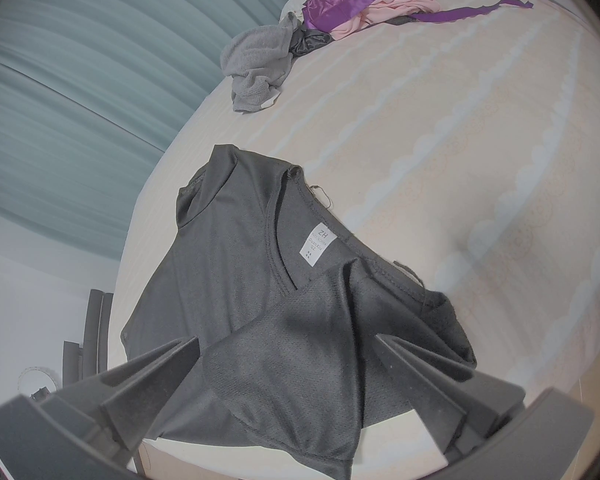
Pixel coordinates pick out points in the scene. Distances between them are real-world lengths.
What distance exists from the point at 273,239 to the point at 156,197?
705 mm

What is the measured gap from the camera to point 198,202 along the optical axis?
11.64 inches

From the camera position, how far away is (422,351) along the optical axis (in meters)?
0.066

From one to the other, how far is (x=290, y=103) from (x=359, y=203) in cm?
22.7

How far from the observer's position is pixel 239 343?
15.3 cm

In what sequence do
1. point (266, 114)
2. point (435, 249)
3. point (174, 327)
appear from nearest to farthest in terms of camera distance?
point (435, 249) < point (174, 327) < point (266, 114)

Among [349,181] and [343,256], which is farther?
[349,181]

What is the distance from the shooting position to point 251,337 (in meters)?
0.149

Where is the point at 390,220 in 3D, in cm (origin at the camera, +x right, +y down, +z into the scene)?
(6.5, -1.4, 13.0)

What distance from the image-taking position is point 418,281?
108mm

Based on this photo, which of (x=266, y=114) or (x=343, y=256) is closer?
(x=343, y=256)

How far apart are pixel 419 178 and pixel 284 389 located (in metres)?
0.183

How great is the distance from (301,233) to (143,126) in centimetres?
167.6

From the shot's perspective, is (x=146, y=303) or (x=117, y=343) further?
(x=117, y=343)

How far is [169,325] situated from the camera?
24.1cm

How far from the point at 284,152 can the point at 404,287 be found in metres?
0.196

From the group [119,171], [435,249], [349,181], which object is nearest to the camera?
[435,249]

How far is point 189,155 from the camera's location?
19.81 inches

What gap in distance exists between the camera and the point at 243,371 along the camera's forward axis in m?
0.138

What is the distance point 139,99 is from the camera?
2.865ft

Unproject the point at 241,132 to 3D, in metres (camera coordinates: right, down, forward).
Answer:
(-0.106, -0.204, 0.321)

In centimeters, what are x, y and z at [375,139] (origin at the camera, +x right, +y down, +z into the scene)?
(7.0, -9.1, 15.8)

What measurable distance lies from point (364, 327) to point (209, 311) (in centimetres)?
17.0
